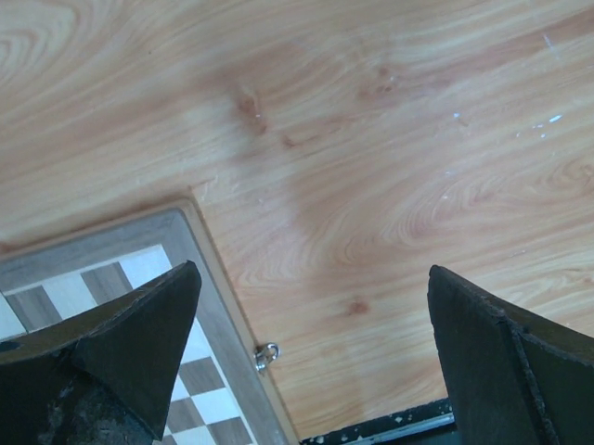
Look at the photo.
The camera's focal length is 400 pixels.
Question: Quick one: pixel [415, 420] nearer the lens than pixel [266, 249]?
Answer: no

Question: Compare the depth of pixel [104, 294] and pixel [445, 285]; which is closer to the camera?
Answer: pixel [445, 285]

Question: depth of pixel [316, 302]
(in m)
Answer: 0.318 metres

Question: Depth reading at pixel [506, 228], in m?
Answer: 0.296 metres

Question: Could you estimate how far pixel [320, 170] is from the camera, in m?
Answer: 0.284 metres

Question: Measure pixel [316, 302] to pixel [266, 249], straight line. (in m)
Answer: 0.060 metres

